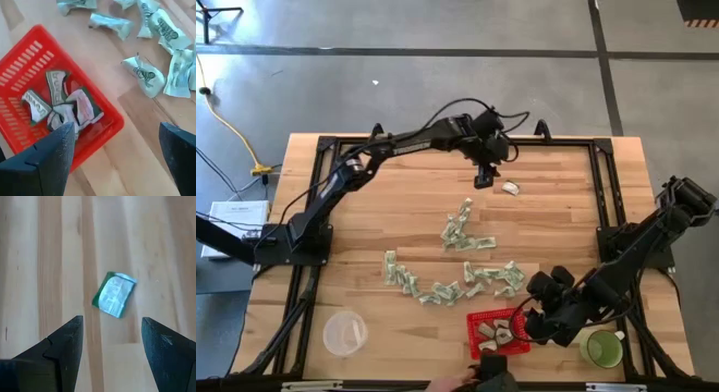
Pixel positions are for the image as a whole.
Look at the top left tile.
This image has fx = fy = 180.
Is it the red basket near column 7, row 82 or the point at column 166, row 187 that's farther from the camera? the red basket near column 7, row 82
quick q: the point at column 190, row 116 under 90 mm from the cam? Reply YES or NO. NO
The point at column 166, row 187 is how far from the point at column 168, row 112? around 87 mm
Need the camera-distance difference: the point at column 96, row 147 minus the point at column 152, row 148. around -36 mm
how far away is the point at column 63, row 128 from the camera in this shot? around 96 mm
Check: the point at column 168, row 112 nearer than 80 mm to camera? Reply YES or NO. NO
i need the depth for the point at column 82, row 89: around 224 mm
